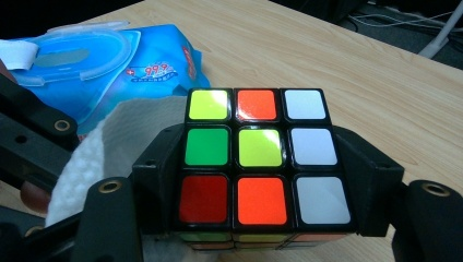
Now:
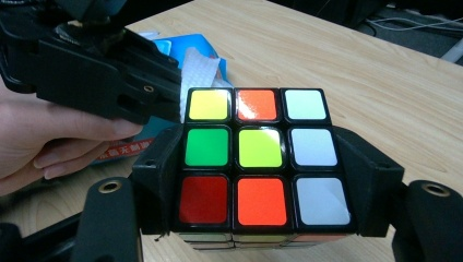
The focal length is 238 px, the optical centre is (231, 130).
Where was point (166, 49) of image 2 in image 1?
[135, 40]
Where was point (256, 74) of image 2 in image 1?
[233, 67]
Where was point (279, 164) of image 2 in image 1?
moved
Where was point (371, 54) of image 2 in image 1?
[349, 47]
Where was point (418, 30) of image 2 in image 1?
[397, 26]
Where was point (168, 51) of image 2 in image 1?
[137, 42]
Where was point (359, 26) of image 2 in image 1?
[342, 22]
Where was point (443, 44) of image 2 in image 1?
[420, 40]
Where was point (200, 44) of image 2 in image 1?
[173, 35]
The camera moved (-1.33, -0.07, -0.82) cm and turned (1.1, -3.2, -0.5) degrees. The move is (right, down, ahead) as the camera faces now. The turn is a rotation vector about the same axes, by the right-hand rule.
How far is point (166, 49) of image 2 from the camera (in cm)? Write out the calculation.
Match in image 1: (135, 40)
Lens distortion: small
With the camera's turn undone = (135, 40) rotated by (-1.1, 3.2, 0.5) degrees = (151, 46)
Parallax in x = 151 − 166 = -15 px
Pixels from centre = 151 − 231 = -80 px
Depth = (focal length × move right − pixels from centre × move ahead) ÷ parallax = (238 × (-1.33) − (-80) × (-0.82)) ÷ (-15) = (-316.54 − 65.6) ÷ (-15) = -382.14 ÷ (-15) = 25.5 cm
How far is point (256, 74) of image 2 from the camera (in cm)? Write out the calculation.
Match in image 1: (233, 67)
Lens distortion: small
With the camera's turn undone = (233, 67) rotated by (-1.1, 3.2, 0.5) degrees = (247, 72)
Parallax in x = 247 − 256 = -9 px, too small to triangulate
Depth ≈ 32.4 cm
